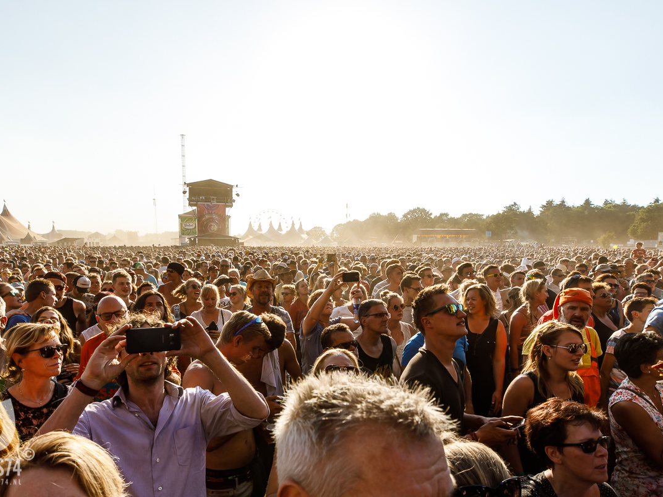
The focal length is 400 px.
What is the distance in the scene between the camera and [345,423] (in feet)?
3.18

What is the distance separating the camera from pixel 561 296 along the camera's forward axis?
436 cm

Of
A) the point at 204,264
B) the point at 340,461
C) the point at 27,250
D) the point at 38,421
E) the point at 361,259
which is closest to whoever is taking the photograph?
the point at 340,461

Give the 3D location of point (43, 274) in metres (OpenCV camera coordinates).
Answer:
(-4.93, 0.46, 6.72)

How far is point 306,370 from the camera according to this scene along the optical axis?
4.46 meters

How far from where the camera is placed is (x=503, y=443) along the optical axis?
8.43ft

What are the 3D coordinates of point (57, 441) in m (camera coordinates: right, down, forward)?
(-0.90, 0.63, 1.28)

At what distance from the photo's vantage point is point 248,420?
7.12ft

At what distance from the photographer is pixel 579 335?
3.12m

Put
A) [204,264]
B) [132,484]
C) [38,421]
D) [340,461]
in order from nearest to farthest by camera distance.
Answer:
[340,461] < [132,484] < [38,421] < [204,264]

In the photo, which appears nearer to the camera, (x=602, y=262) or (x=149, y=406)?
(x=149, y=406)

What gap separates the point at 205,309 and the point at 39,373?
2528mm

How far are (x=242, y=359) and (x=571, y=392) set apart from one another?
251 cm

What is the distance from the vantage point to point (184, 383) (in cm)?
267

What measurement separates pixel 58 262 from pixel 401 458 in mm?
17758

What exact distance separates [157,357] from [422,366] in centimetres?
167

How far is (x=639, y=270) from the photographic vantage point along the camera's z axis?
10.3m

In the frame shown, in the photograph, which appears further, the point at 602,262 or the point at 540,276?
the point at 602,262

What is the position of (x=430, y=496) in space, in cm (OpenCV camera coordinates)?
(23, 58, 94)

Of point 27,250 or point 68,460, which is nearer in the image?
point 68,460

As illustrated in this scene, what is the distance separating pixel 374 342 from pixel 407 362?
1.85 ft

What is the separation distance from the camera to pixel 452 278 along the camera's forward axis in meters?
8.56

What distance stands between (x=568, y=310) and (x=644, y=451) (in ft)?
5.41
